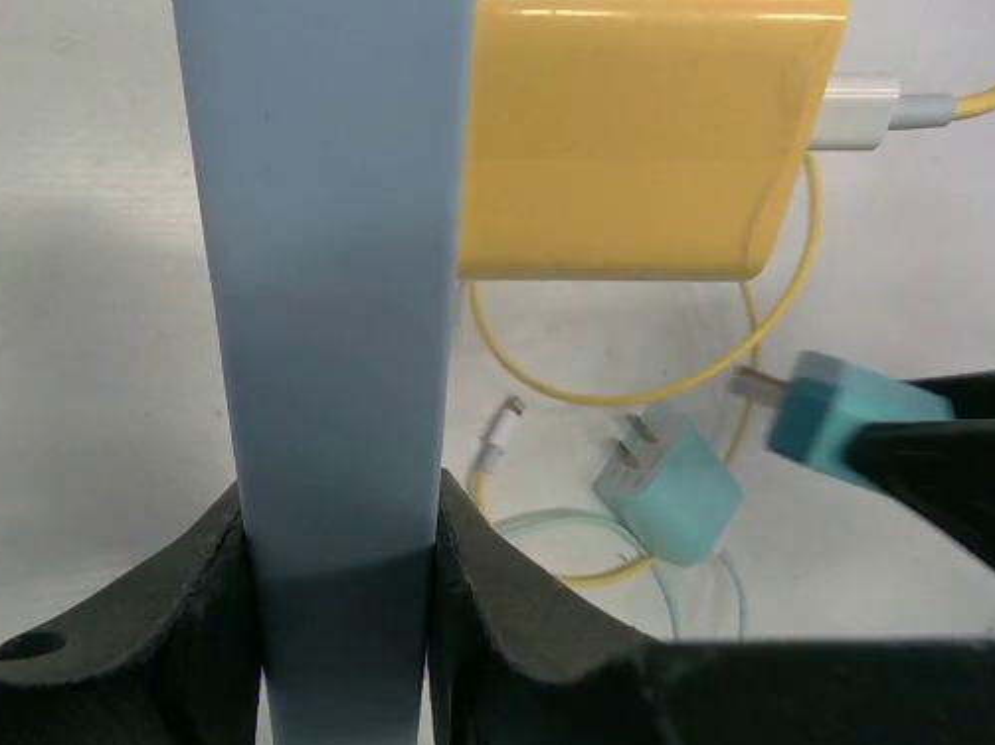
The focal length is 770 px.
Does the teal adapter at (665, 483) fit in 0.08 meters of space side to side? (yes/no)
Yes
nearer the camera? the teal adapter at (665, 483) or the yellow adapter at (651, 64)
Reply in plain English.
That's the yellow adapter.
